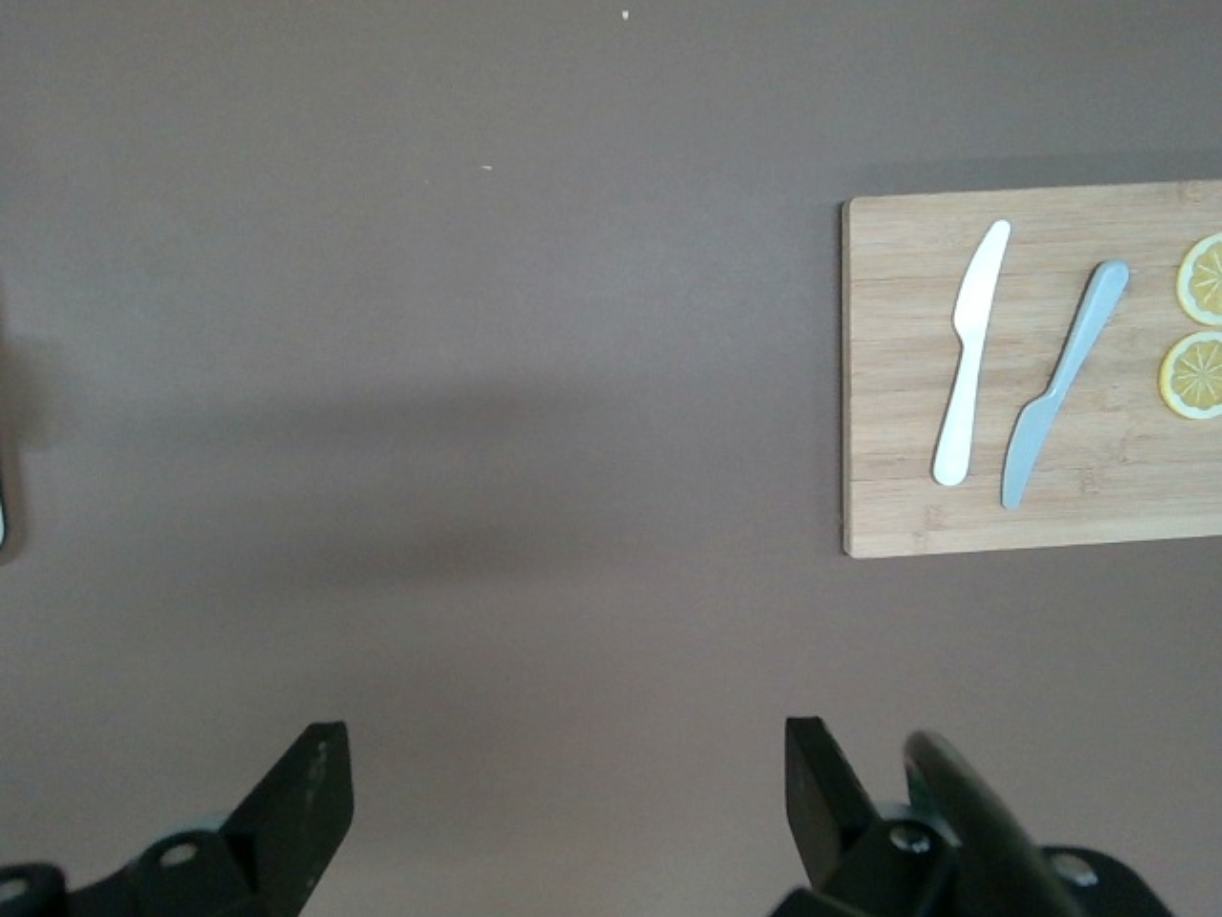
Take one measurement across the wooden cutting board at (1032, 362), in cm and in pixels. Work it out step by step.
Actual size ≈ 23.8 cm
Edges: (1030, 190), (1035, 545)
Apparent size = √((1035 − 1030)² + (545 − 190)²) = 355 px
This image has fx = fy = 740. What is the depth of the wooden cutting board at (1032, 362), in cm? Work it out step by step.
Depth = focal length × actual size ÷ apparent size = 740 × 23.8 ÷ 355 = 49.6 cm
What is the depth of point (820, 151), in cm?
47.3
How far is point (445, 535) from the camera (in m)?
0.505
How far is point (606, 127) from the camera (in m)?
0.466
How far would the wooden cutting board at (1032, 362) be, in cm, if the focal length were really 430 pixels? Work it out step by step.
Depth = focal length × actual size ÷ apparent size = 430 × 23.8 ÷ 355 = 28.8 cm
